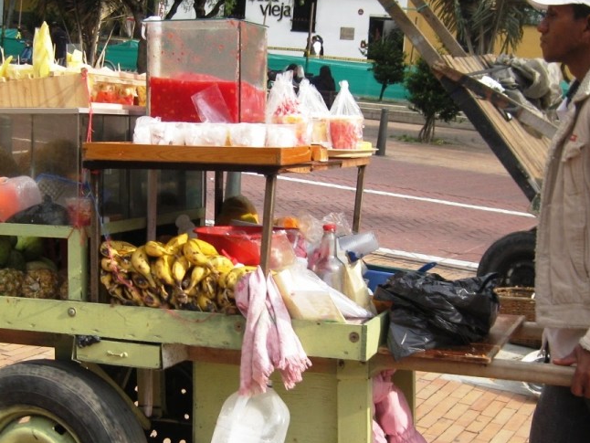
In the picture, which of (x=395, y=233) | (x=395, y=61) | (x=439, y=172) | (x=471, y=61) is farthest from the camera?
(x=395, y=61)

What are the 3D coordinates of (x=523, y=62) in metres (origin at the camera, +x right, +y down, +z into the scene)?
(1.49, -1.03, 7.47)

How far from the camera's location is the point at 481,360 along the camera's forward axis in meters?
3.46

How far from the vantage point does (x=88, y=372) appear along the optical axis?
3.83 meters

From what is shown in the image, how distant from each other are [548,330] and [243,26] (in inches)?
55.0

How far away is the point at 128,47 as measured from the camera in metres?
33.4

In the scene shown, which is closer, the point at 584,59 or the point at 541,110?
the point at 584,59

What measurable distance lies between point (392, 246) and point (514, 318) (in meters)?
6.62

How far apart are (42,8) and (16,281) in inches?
1226

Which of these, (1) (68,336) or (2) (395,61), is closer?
(1) (68,336)

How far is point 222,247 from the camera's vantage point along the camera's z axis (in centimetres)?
391

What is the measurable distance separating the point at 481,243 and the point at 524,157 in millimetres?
4159

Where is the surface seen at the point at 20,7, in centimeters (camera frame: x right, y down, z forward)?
(-897, -699, 3672)

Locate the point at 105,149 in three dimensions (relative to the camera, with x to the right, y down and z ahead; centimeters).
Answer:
(-61, -23, 359)

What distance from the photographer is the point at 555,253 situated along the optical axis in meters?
3.42

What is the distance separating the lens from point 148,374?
3.95m

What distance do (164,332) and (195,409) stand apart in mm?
387

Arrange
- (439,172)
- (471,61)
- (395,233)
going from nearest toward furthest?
(471,61) < (395,233) < (439,172)

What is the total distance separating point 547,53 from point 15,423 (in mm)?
2144

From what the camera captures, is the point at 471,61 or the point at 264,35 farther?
the point at 471,61

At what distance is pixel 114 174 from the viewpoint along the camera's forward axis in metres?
3.95

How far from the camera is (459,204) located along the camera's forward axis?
1395 cm

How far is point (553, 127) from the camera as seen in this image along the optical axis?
6694 mm
